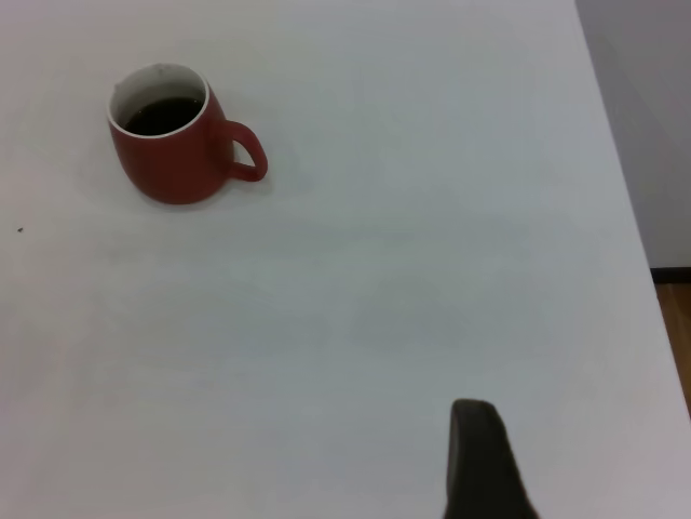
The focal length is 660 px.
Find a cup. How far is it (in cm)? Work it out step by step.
Position in the image: (184, 164)
Edges: (160, 64), (206, 197)
Apparent size = sqrt((206 - 160)^2 + (197 - 64)^2) = 141 px
Real size ≈ 11.6 cm
Distance = focal length * real size / apparent size = 660 * 11.6 / 141 = 54.3 cm
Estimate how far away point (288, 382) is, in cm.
49.3
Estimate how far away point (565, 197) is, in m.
0.581
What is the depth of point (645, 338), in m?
0.513
